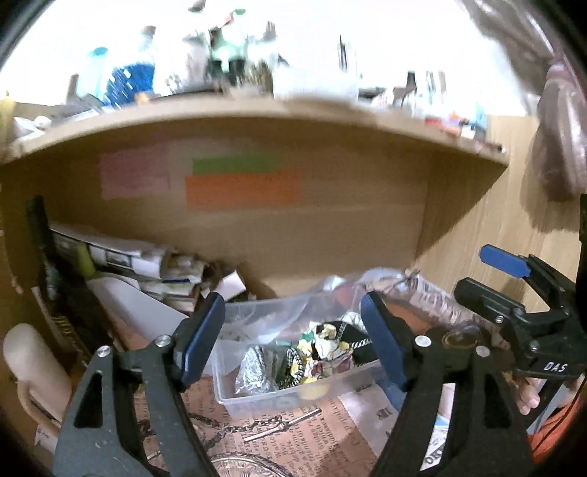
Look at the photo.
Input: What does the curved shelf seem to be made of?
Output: wood
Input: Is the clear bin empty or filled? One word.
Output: filled
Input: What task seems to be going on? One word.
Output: sorting
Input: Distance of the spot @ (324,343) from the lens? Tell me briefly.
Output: 25.5 cm from the camera.
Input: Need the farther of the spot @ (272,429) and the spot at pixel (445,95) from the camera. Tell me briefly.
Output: That's the spot at pixel (445,95).
